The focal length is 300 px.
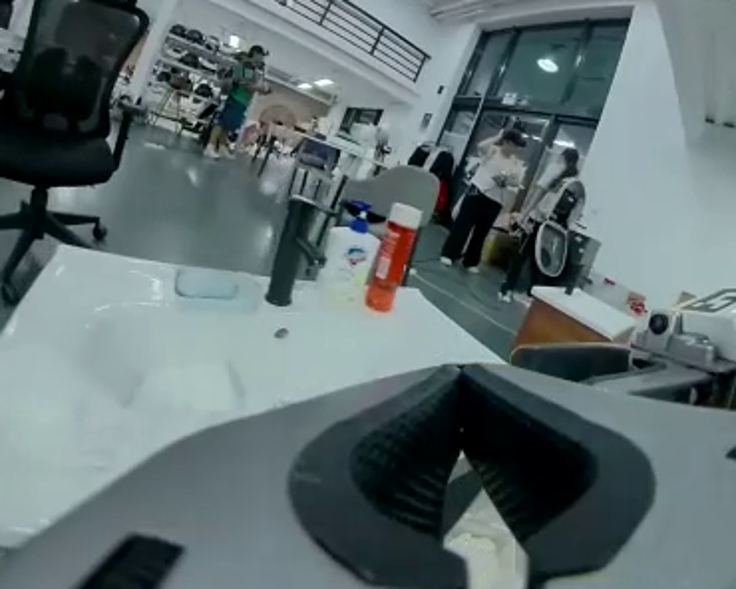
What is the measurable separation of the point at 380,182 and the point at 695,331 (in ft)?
4.188

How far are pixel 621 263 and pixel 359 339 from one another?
140.59 inches

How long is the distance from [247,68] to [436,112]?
3619mm

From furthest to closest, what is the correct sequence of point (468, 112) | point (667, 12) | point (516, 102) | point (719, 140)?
point (468, 112)
point (516, 102)
point (719, 140)
point (667, 12)

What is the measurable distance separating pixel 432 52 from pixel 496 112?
255.6 cm

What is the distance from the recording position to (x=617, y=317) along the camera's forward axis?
120.3 cm

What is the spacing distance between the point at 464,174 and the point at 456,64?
2.462 m

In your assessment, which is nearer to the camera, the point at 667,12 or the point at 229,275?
the point at 229,275

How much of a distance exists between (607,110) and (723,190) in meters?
1.810

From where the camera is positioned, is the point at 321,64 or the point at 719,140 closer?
the point at 719,140

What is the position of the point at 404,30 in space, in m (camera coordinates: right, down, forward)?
(0.460, -5.581, 4.893)

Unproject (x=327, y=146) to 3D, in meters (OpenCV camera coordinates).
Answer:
(-0.458, -1.421, 2.778)

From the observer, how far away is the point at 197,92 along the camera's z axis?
433.1cm

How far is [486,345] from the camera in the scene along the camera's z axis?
5.549 feet

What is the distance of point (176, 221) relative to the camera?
6.397 ft

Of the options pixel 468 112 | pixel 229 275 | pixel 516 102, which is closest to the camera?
pixel 229 275

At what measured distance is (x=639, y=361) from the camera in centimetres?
17.9

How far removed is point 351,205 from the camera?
1.520 meters

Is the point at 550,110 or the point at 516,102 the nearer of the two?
the point at 550,110

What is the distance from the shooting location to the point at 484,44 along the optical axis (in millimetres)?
4538

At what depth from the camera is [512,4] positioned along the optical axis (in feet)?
11.388

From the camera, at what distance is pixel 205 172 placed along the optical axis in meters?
3.296

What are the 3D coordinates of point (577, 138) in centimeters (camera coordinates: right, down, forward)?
(297.3, -218.2, 320.9)
